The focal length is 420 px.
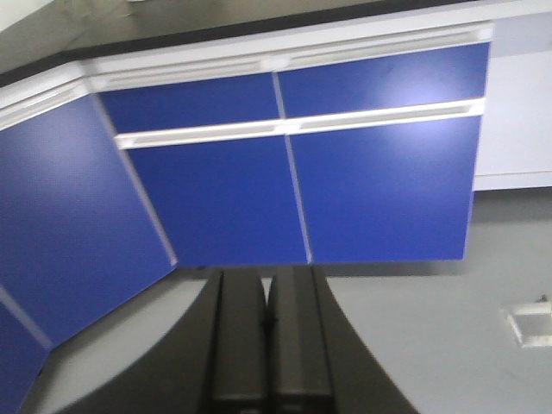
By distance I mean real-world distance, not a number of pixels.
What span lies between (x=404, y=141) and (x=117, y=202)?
2.249 feet

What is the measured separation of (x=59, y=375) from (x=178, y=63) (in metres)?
0.85

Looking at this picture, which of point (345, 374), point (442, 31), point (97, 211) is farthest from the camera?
point (97, 211)

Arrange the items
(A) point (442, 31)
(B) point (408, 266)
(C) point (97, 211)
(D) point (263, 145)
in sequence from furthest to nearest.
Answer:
(B) point (408, 266) → (C) point (97, 211) → (D) point (263, 145) → (A) point (442, 31)

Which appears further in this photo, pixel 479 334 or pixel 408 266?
pixel 408 266

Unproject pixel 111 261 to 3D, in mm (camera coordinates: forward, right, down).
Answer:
(1093, -402, 186)

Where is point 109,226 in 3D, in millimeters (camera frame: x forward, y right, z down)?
(1049, -393, 91)

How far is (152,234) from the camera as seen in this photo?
1.15 metres

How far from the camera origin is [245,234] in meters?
1.14

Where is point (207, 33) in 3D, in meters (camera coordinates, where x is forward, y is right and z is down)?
(0.770, -0.110, -0.285)

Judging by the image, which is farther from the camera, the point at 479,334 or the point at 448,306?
the point at 448,306

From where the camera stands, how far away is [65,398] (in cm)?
104.7

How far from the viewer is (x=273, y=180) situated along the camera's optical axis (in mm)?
1004

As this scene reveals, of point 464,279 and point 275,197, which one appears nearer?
point 275,197

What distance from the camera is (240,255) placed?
1196 mm

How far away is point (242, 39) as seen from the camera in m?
0.77

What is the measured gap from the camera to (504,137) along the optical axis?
121.4cm

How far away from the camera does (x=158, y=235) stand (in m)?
1.16

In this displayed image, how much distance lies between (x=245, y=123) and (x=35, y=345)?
2.385 feet

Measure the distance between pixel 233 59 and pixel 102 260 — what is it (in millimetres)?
611

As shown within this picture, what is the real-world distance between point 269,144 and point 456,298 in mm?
637

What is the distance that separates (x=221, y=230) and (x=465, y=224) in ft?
2.00

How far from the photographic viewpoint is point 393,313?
1102 millimetres
